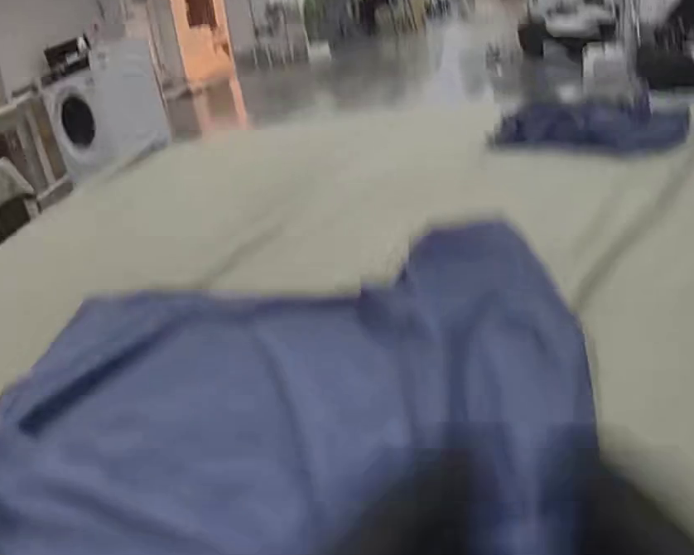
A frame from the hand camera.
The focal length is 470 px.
[request] Is the gap between the camera and point (239, 310) smaller than 34 centimetres? True or false?
[reply] False.
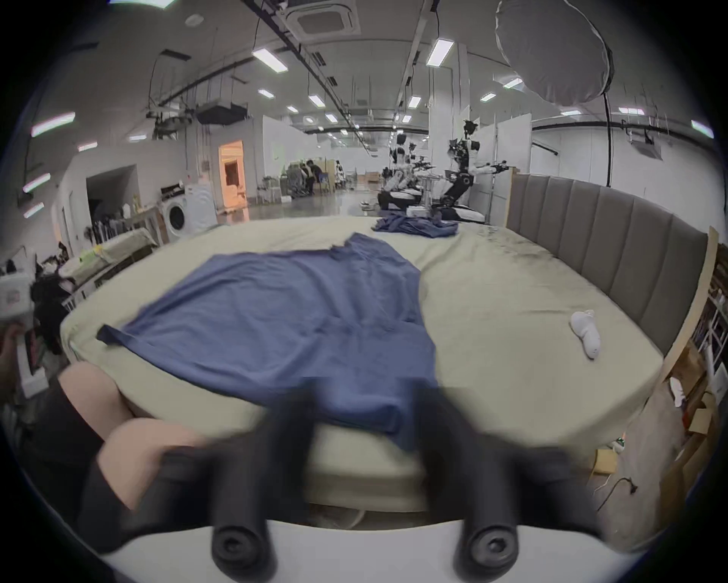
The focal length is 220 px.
[request] Is the gap between the camera and point (501, 256) smaller than 41 centimetres? True or false?
[reply] False.
